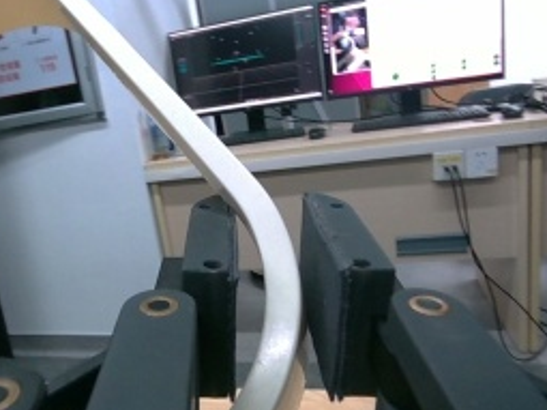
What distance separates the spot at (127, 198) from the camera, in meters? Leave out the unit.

1.612

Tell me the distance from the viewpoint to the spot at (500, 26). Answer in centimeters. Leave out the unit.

156.4

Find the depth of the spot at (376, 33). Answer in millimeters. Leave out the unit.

1673

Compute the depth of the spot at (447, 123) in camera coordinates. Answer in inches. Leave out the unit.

60.2

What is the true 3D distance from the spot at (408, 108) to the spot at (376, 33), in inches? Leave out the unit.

12.0

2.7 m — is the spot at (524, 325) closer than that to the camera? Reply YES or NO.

YES.

